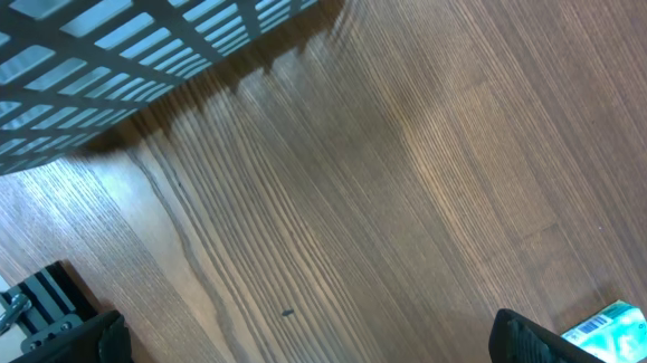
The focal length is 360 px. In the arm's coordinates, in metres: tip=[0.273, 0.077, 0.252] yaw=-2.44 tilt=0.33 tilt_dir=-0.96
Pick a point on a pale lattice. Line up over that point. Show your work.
Pale lattice: at (85, 67)
Spot straight below the gripper: (302, 202)
Gap right in the image: about -0.101 m
Gap up in the image: about 0.085 m
Image right, in the arm's axes = (cos(yaw), sin(yaw)) = (cos(-2.44), sin(-2.44)) = (-0.764, -0.645)
Image up, in the arm's axes = (-sin(yaw), cos(yaw)) = (0.645, -0.764)
Move = gap right * image right + gap up * image up = -0.101 * (-0.764, -0.645) + 0.085 * (0.645, -0.764) = (0.132, 0.000) m
Goal = tip + move = (0.273, 0.077) + (0.132, 0.000) = (0.405, 0.077) m
Distance to move = sqrt(0.132^2 + 0.000^2) = 0.132 m
Already lined up (within 0.02 m)? 0.132 >= 0.02, so no
